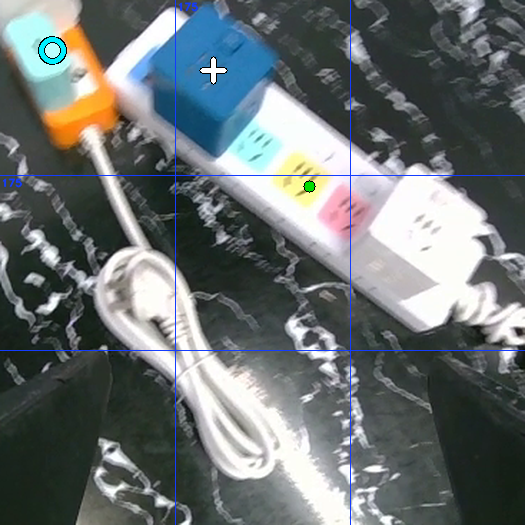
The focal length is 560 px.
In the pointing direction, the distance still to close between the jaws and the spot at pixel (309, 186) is 9.5 inches.
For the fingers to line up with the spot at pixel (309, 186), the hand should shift 1.0 inches to the right.
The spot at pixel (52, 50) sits 11.4 inches from the gripper's fingertips.
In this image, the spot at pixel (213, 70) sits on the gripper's left.
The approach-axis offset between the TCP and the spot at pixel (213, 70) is 9.6 inches.
